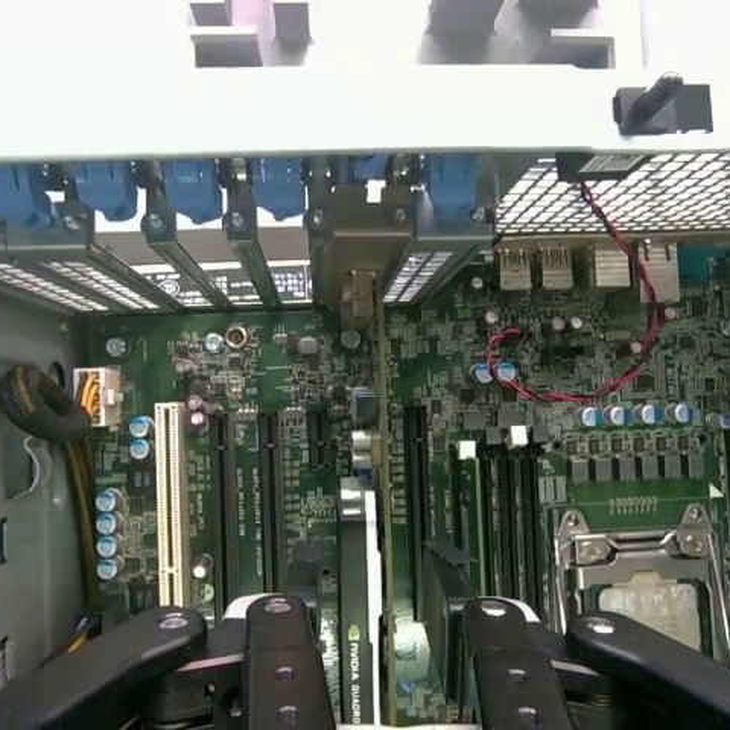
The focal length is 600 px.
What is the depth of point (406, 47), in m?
0.28
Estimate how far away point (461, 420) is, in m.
0.26
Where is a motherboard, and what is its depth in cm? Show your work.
Location: (282, 440)
Edge pixels: (97, 505), (727, 474)
Size in the image = √((727 - 97)² + (505 - 474)²) = 631 px
Physical size ≈ 27.2 cm
Distance from the camera = focal length × physical size / size in the image = 600 × 27.2 / 631 = 25.9 cm
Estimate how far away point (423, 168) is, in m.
0.14
